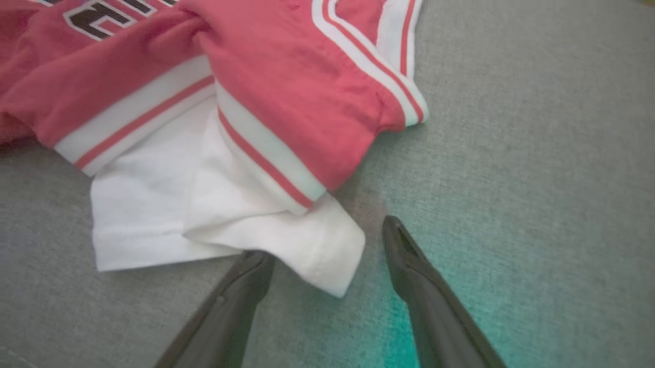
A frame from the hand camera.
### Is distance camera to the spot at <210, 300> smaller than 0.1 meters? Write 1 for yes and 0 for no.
1

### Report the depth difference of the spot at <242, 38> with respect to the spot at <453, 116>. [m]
-0.042

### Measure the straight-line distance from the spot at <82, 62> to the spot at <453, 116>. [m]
0.164

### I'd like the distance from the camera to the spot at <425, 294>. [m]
0.072

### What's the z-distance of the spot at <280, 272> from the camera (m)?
0.101

